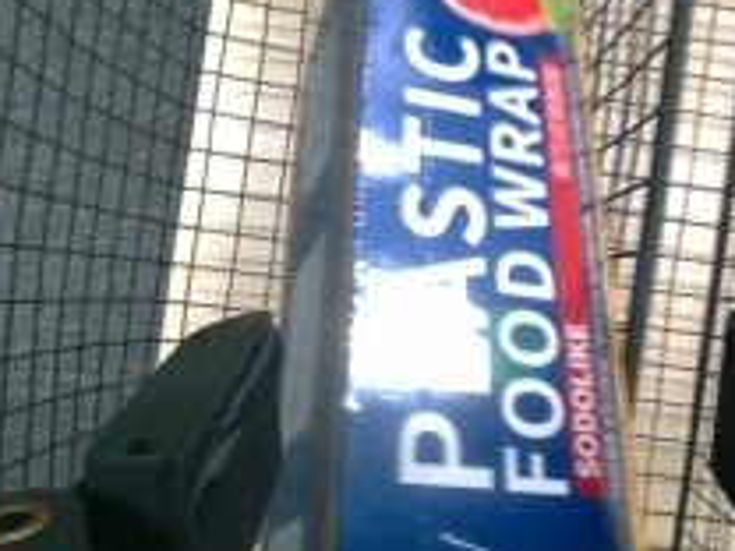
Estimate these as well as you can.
What's the distance to the spot at x=256, y=213 from the camera position? Roughly is fine.

12 inches

What's the distance to the spot at x=676, y=231 from the camera position? Roughly is fine.

12 inches

Please report the distance between the lens and the spot at x=690, y=549. Roughly is fine.

12 inches

What's the depth to the spot at x=694, y=316? Roughly is fine.

12 inches

I want to know how far the spot at x=712, y=294 is from the camera. Roughly is fine.

12 inches

In three-dimensional space, how far apart are the spot at x=676, y=231 and the spot at x=690, y=549? Roughly is fine.

5 inches

How far would I have to move to get from the spot at x=256, y=213 to the spot at x=712, y=294 in a straight line? Roughly is fine.

7 inches

For this image, is the spot at x=697, y=475 less than 6 inches away from the camera? Reply YES or NO.

NO

